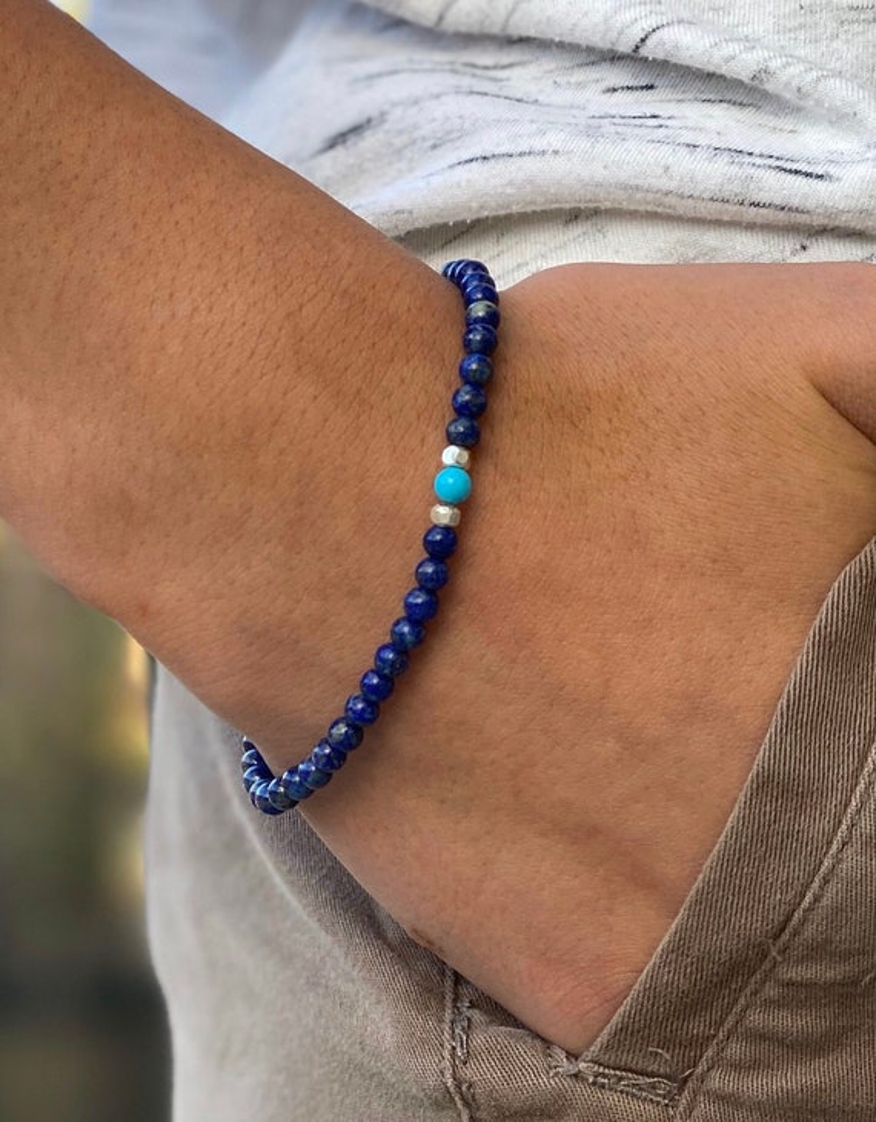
What is the length of the beaded bracelet at (x=424, y=574) at its widest or tallest, whichever is longer?
A: 6 cm
B: 3 cm
C: 2 cm
=> A
Work out how far the beaded bracelet at (x=424, y=574) is from the camera's viewpoint.
A: 13 cm
B: 20 cm
C: 31 cm
D: 8 cm
=> B
